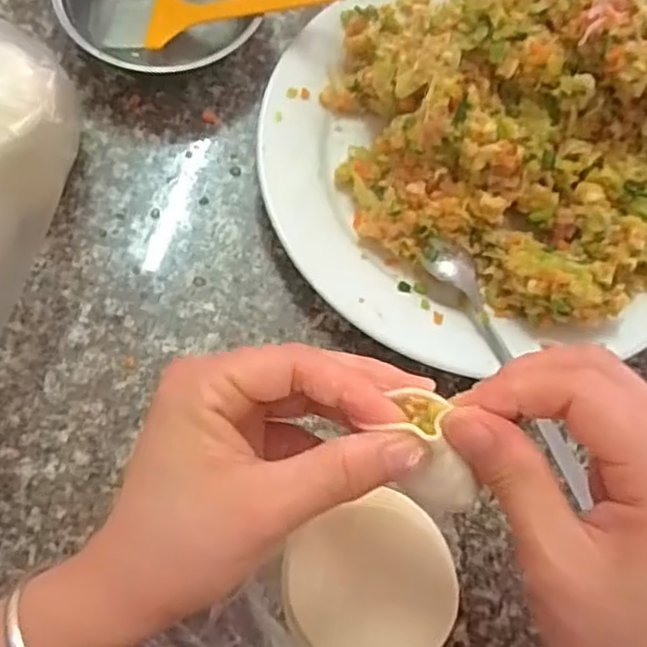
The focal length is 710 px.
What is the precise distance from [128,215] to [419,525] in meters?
0.22

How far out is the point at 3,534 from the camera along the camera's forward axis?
1.082ft

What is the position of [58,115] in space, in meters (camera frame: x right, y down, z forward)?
(-0.124, -0.097, 0.318)

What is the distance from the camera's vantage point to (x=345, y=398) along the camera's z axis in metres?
0.23

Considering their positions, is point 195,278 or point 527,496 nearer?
point 527,496

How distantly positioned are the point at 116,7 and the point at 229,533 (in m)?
0.33

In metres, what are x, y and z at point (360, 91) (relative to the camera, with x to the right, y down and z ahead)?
(0.020, -0.130, 0.395)

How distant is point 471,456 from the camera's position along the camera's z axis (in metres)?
0.23

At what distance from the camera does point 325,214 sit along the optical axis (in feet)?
1.24

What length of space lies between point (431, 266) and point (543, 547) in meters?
0.18

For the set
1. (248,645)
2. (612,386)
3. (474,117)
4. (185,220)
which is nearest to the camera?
(612,386)

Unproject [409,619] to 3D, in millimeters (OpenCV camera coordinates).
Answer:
(35, 122, 306)

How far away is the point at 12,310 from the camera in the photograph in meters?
0.35

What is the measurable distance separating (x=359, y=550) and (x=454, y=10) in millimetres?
262

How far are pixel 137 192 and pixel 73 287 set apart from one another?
0.211 feet

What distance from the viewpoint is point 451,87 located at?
0.35 metres

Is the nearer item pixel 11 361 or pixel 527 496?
pixel 527 496

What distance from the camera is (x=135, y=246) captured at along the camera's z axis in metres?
0.38

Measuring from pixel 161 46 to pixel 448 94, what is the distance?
17.1 centimetres

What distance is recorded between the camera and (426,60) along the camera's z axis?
13.82 inches

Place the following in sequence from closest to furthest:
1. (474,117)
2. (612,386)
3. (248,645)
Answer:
(612,386) → (248,645) → (474,117)

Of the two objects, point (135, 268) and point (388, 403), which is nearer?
point (388, 403)

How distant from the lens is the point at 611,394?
8.62 inches
